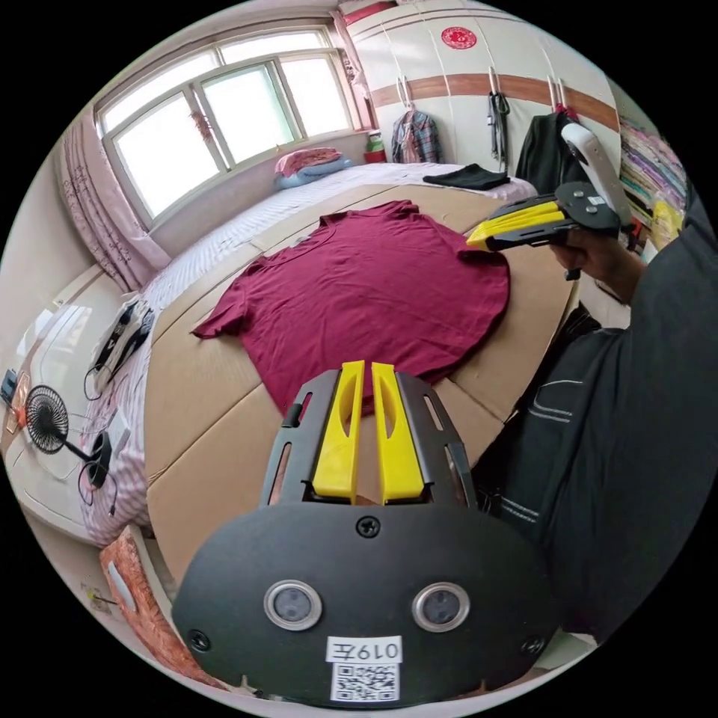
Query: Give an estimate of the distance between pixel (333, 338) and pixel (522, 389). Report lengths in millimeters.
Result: roughly 322 millimeters
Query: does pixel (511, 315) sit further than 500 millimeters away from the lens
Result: no
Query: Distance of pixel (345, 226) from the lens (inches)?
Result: roughly 26 inches
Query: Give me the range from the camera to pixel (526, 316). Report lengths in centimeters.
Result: roughly 32 centimeters
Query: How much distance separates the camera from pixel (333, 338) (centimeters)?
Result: roughly 37 centimeters
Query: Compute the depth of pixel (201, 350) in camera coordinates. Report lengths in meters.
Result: roughly 0.47 meters
